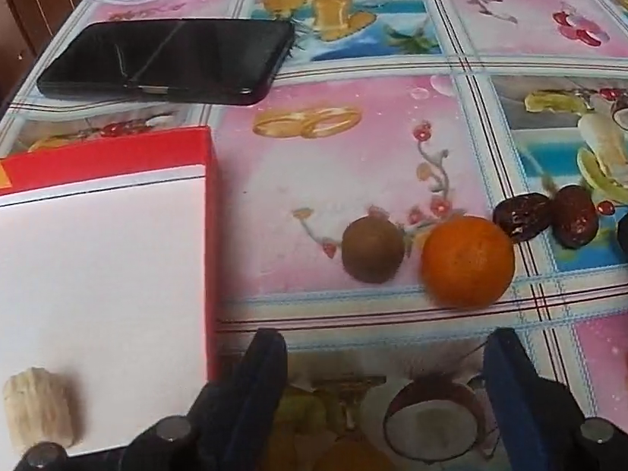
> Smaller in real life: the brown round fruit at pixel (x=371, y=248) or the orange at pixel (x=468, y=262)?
the brown round fruit
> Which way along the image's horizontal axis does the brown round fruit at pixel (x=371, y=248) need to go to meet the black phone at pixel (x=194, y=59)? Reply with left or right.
left
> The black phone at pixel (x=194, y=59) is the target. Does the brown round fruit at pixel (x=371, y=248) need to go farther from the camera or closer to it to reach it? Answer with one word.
farther
